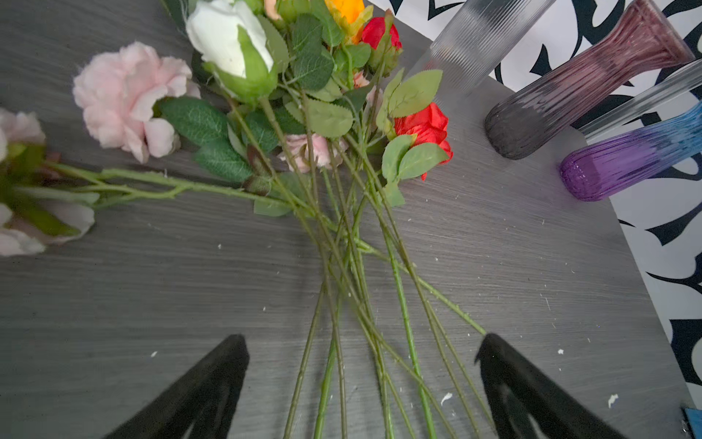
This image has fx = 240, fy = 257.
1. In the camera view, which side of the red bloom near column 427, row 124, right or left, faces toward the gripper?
Left.
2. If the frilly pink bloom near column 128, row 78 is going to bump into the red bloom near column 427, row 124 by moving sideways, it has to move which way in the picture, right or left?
Right.
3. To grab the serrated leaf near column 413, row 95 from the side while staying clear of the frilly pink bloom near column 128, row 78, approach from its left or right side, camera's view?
Right.
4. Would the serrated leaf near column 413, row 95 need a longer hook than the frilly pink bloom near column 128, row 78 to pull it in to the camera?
Yes.
